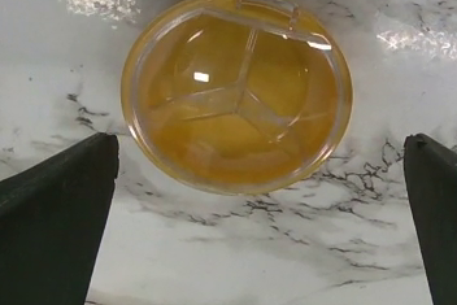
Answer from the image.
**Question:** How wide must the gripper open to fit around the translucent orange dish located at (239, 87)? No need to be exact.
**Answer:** about 0.07m

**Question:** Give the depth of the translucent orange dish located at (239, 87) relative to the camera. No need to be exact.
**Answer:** about 0.17m

